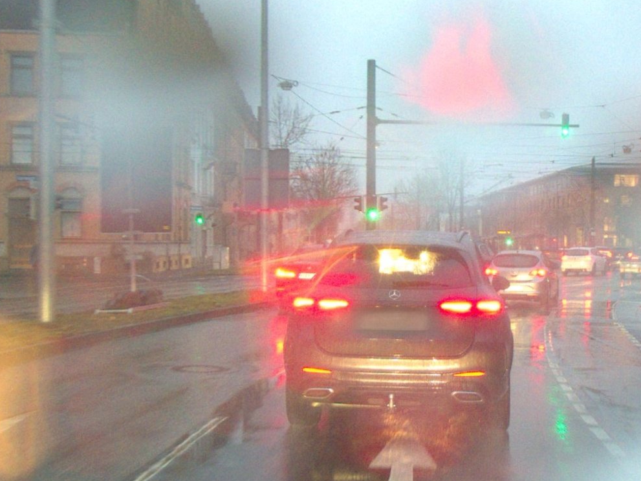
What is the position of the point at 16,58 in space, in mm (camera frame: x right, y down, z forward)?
(-15165, -8684, 53959)

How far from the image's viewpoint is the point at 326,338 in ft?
25.2

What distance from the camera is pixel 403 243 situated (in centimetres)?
769

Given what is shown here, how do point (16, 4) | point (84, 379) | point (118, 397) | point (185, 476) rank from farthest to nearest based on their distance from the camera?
point (16, 4) → point (84, 379) → point (118, 397) → point (185, 476)

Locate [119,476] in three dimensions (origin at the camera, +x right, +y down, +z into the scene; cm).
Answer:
(-132, 148, 701)

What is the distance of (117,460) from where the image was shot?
750 centimetres

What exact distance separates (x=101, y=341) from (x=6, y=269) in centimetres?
3999

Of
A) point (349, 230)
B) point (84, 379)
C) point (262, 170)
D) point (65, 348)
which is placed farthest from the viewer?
point (262, 170)

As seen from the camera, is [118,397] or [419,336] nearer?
[419,336]

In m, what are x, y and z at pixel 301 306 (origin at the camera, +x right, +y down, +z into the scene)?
(-0.14, 0.47, 7.85)

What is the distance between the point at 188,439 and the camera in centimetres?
821

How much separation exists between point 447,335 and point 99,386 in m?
4.94

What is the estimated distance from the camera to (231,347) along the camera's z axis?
7.65 m

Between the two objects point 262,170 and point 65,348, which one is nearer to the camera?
point 65,348

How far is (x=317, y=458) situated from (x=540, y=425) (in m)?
1.64

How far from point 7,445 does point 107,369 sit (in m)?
4.17

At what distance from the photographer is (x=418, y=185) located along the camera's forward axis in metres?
7.63

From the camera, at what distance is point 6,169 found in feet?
177

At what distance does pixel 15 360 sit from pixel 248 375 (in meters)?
6.22

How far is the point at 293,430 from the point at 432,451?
1.02 meters

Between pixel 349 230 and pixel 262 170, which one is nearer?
pixel 349 230

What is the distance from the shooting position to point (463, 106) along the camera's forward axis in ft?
25.3

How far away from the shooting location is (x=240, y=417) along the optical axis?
7.55 metres
